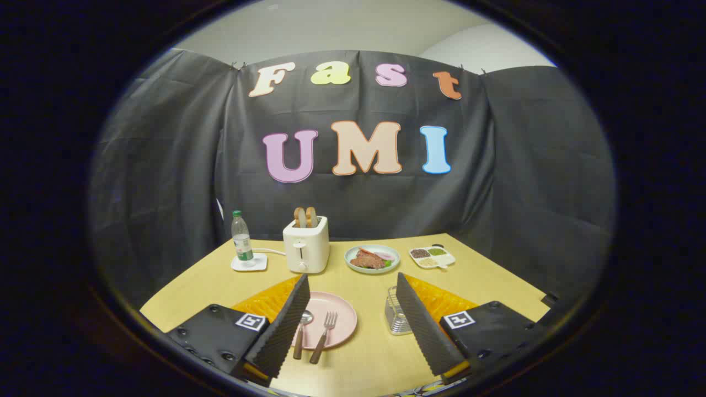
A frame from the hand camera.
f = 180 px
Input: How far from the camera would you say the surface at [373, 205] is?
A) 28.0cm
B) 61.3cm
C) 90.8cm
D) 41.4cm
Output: C
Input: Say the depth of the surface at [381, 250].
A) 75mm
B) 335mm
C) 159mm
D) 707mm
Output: D
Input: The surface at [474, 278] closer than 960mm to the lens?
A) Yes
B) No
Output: A
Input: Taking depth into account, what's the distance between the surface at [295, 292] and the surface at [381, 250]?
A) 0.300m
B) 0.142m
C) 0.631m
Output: C
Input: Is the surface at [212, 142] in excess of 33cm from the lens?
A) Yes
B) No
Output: A
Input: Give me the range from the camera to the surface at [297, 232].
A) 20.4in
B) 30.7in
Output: A
